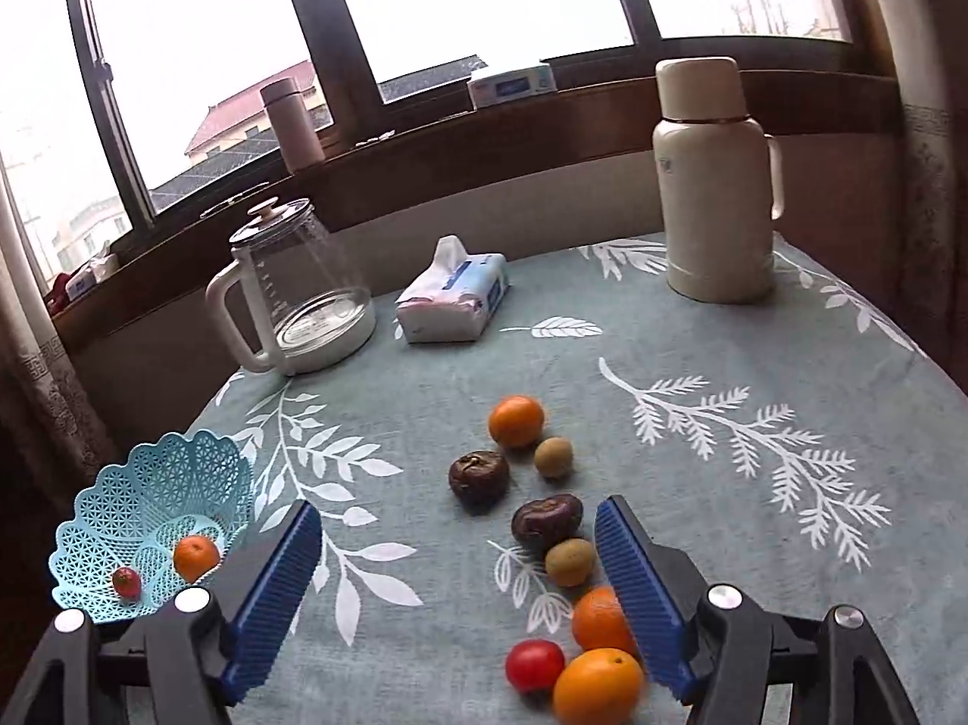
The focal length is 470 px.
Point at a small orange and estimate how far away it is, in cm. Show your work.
Pixel: (515, 424)
Endpoints: (489, 414), (542, 428)
Apparent size = √((542 − 489)² + (428 − 414)²) = 55 px
True size ≈ 4.0 cm
Distance from the camera = focal length × true size ÷ apparent size = 470 × 4.0 ÷ 55 = 34.2 cm
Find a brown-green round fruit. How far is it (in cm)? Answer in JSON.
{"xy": [569, 561], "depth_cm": 22.9}
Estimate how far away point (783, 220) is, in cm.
63.2
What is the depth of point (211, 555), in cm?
29.7
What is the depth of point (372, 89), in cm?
70.4
